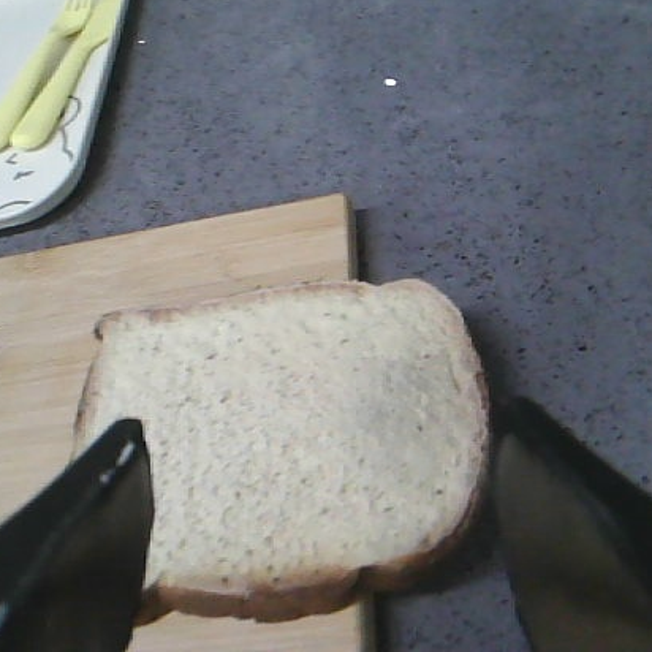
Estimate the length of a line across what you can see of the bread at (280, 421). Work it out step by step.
Real size ≈ 10.8 cm
Opposite edges: (261, 291), (310, 613)
Size in pixels = √((310 − 261)² + (613 − 291)²) = 326 px
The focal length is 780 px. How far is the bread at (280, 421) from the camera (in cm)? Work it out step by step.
Distance from the camera = focal length × real size / size in pixels = 780 × 10.8 / 326 = 25.8 cm
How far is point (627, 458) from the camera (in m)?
0.24
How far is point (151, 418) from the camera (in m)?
0.26
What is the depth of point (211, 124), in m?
0.41
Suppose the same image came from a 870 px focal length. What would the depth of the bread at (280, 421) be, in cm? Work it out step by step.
Distance from the camera = focal length × real size / size in pixels = 870 × 10.8 / 326 = 28.8 cm
